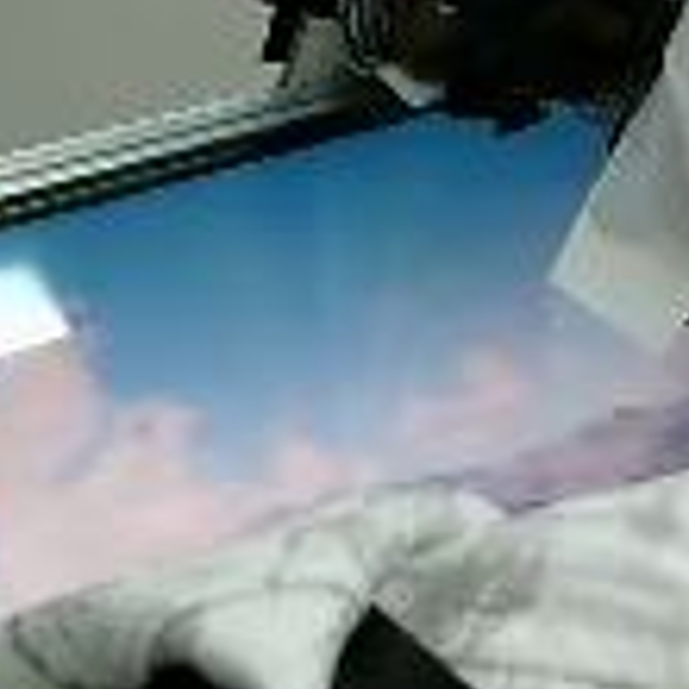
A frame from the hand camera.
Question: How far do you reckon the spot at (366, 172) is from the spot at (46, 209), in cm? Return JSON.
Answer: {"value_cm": 27.9}

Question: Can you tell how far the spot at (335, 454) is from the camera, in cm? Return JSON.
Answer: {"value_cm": 104.3}

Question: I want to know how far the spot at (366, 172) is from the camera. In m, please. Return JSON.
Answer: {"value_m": 1.316}

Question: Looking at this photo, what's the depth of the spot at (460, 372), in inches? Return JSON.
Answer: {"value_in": 44.2}

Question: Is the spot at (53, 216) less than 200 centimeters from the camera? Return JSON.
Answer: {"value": true}

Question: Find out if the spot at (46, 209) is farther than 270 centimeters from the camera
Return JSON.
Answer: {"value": false}

